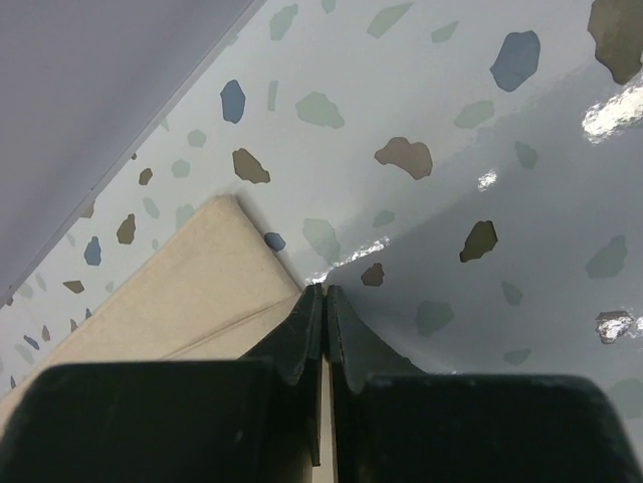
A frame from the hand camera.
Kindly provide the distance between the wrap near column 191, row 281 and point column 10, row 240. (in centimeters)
12.5 centimeters
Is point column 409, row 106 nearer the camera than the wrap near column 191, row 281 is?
yes
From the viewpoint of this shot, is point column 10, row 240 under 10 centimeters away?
no
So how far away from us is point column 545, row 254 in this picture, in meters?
0.121 meters
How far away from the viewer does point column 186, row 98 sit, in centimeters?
16.7 centimeters
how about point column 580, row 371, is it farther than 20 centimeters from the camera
no
